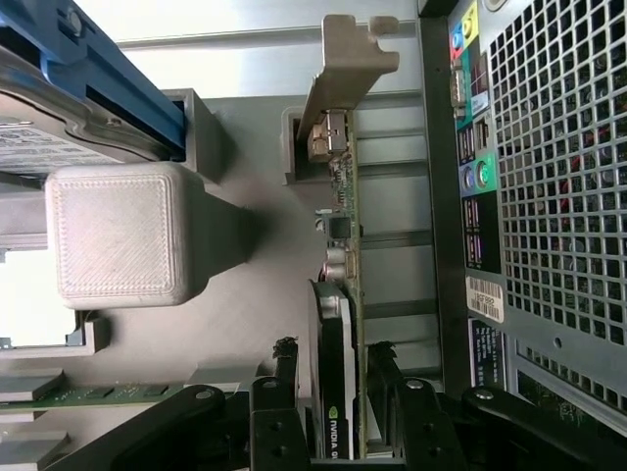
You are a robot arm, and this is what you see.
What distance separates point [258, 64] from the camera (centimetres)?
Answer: about 21.6 cm
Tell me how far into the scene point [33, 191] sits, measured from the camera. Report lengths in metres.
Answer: about 0.206 m
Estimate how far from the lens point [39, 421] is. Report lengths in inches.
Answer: about 8.4 in
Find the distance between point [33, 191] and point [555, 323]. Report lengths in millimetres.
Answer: about 253 mm
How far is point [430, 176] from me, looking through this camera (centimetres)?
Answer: about 20.3 cm
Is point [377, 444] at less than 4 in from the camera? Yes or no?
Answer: no
